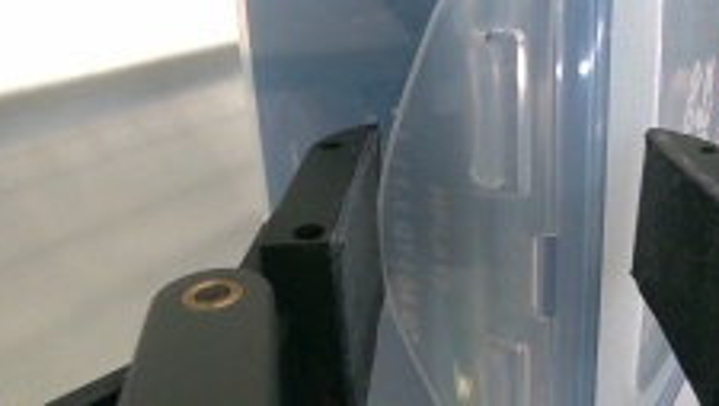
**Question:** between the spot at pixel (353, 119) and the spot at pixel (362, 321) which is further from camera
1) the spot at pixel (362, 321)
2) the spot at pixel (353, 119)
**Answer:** 2

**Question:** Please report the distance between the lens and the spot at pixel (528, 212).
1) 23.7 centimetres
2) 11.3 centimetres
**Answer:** 2

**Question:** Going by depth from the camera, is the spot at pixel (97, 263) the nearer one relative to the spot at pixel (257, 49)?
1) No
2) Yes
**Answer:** 1

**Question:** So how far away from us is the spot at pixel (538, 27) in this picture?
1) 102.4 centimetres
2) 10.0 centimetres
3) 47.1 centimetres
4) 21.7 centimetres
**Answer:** 2

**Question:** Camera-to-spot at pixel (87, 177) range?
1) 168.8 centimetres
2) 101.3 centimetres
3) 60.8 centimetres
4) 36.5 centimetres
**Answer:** 4

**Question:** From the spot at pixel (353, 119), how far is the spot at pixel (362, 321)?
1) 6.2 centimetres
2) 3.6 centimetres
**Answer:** 1

